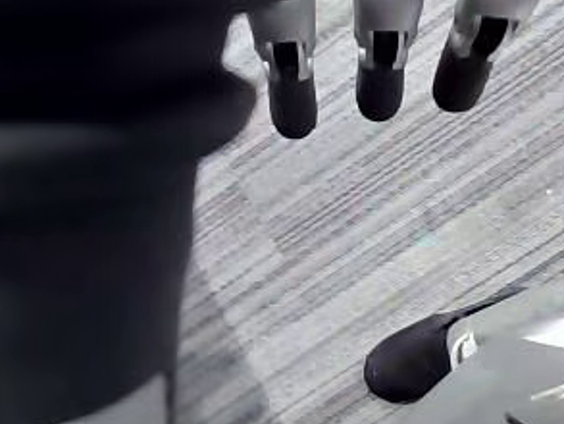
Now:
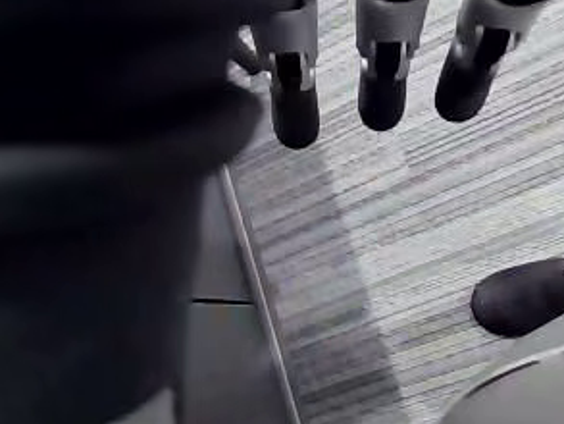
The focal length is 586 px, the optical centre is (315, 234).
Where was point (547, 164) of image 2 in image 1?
[408, 228]
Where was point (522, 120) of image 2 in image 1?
[377, 190]
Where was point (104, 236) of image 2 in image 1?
on the gripper
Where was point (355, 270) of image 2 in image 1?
[246, 368]
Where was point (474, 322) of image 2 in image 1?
[372, 395]
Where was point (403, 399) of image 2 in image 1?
out of view
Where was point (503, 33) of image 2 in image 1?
on the gripper
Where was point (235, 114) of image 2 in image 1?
on the gripper
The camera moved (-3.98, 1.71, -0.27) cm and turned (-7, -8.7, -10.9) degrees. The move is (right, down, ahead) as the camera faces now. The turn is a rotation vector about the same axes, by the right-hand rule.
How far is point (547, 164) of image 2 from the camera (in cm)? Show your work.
Same point in image 1: (408, 228)
Lens distortion: small
Without the rotation = (408, 228) rotated by (7, 8.7, 10.9) degrees = (509, 182)
Disparity in x = 509 − 547 = -38 px
Pixels from centre = 509 − 315 = 194 px
Depth = (focal length × move right − pixels from centre × move ahead) / disparity = (586 × (-3.98) − 194 × (-0.27)) / (-38) = (-2332.28 − (-52.38)) / (-38) = -2279.9 / (-38) = 60.0 cm
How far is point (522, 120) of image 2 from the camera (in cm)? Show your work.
Same point in image 1: (377, 190)
Lens distortion: small
Without the rotation = (377, 190) rotated by (7, 8.7, 10.9) degrees = (485, 137)
Disparity in x = 485 − 522 = -37 px
Pixels from centre = 485 − 315 = 170 px
Depth = (focal length × move right − pixels from centre × move ahead) / disparity = (586 × (-3.98) − 170 × (-0.27)) / (-37) = (-2332.28 − (-45.9)) / (-37) = -2286.38 / (-37) = 61.8 cm
